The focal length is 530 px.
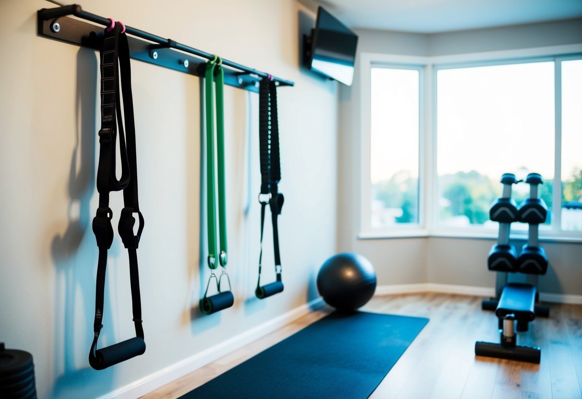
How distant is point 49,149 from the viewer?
1894mm

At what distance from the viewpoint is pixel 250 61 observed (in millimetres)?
3117

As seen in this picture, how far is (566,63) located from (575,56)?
0.25 ft

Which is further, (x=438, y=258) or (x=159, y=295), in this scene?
(x=438, y=258)

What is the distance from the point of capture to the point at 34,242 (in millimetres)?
1847

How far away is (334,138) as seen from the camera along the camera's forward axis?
4.39 m

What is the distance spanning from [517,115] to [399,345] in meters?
2.51

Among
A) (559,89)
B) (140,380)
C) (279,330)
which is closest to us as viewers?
(140,380)

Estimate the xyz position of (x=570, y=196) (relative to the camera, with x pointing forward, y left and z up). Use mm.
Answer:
(4359, -2313, 26)

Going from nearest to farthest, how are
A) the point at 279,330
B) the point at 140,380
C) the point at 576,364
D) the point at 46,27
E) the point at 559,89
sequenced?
the point at 46,27
the point at 140,380
the point at 576,364
the point at 279,330
the point at 559,89

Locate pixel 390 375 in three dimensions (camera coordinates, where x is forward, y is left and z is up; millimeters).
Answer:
(2621, -497, -878)

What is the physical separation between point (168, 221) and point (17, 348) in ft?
2.83

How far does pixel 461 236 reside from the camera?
462cm

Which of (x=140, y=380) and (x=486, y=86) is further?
(x=486, y=86)

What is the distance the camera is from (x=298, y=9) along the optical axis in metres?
3.77

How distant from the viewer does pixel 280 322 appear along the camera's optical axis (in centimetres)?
351

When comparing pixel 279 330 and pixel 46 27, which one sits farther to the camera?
pixel 279 330

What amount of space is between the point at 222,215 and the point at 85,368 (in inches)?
38.1

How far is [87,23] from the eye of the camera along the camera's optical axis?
2.01m

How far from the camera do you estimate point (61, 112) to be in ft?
6.35

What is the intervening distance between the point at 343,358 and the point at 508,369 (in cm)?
85

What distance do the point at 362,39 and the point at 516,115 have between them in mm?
1488

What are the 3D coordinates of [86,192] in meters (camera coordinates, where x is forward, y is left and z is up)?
(2.04, 0.79, 0.03)
